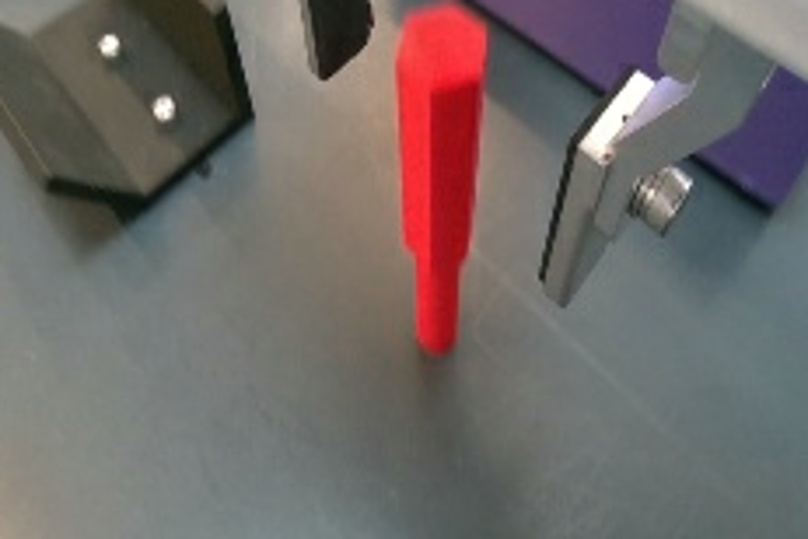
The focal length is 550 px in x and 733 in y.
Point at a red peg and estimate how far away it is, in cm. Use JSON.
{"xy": [438, 68], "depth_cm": 12.1}
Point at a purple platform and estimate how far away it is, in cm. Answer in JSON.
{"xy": [582, 8], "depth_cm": 24.2}
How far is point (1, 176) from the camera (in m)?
0.245
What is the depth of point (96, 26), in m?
0.282
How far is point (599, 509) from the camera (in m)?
0.176
